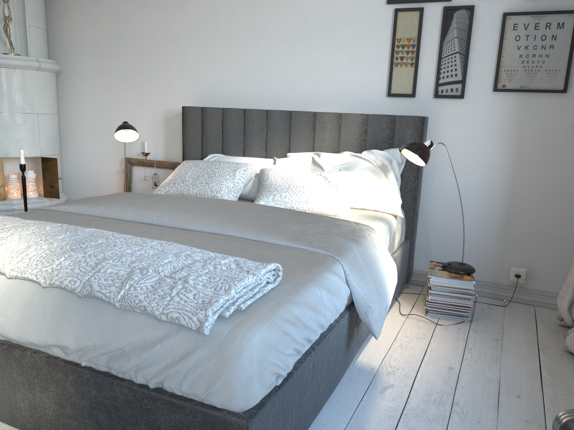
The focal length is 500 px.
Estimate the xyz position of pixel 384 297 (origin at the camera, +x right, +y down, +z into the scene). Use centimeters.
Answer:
(38, 29, 195)

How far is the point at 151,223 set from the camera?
2.15 metres

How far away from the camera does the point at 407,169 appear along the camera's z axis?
2921 mm

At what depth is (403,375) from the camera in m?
2.05

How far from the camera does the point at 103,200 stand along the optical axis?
2387 millimetres

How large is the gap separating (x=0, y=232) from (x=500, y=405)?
1.90m

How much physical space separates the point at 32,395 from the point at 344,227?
134 cm

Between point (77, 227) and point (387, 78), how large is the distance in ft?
6.75

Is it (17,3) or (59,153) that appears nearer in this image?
(17,3)

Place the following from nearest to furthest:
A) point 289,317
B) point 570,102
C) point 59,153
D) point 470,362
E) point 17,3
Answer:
point 289,317
point 470,362
point 570,102
point 17,3
point 59,153

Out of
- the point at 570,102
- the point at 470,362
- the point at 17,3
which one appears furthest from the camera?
the point at 17,3

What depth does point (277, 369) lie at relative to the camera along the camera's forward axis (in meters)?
1.29

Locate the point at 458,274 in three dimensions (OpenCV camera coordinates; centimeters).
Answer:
(92, 27, 268)

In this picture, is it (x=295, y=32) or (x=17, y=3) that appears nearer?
(x=295, y=32)

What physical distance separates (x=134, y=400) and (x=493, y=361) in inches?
62.6

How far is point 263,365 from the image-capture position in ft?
4.09

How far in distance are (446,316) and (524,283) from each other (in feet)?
2.10

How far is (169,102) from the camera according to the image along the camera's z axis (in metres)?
3.71

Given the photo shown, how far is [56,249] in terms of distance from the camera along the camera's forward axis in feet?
5.01

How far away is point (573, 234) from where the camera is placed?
9.11 feet

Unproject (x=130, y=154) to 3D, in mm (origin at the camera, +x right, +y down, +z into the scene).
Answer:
(-1248, -553, 3959)

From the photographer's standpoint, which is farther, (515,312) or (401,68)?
(401,68)

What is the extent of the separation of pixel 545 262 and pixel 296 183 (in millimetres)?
1528
